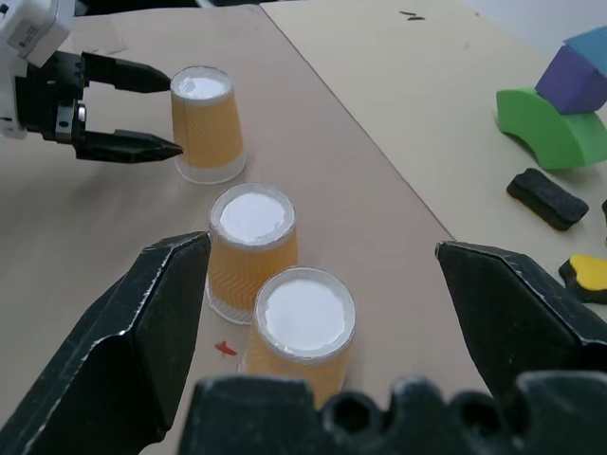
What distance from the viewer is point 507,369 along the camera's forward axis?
7.2 centimetres

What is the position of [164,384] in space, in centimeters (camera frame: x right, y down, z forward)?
(-2.4, 2.8, 6.6)

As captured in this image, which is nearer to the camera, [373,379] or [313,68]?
[373,379]

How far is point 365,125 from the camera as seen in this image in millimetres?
441

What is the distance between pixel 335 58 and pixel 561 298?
54.5 cm

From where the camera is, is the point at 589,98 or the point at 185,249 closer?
the point at 185,249

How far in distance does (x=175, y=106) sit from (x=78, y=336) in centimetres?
28.1

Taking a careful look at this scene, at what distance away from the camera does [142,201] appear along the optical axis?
0.330m

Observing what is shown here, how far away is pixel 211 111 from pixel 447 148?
269 mm

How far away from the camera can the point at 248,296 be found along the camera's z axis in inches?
9.62

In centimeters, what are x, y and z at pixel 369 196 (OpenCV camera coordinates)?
(6.8, -2.9, 36.5)

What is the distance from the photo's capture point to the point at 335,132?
0.427 meters

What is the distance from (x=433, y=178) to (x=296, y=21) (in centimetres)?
39.6

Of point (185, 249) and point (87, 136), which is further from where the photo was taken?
point (87, 136)

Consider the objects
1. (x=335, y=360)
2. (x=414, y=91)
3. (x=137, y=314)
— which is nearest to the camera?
(x=137, y=314)

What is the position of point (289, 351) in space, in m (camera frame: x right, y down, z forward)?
(-0.004, 0.059, 0.177)

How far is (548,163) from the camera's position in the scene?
0.406 m

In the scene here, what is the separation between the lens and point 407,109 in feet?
1.551

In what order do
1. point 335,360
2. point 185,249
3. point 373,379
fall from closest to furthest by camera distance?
point 185,249 → point 335,360 → point 373,379

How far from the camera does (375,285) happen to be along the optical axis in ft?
0.979

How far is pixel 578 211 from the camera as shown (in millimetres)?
347

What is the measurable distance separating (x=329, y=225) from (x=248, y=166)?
10.5cm

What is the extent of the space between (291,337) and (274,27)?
55.9 cm
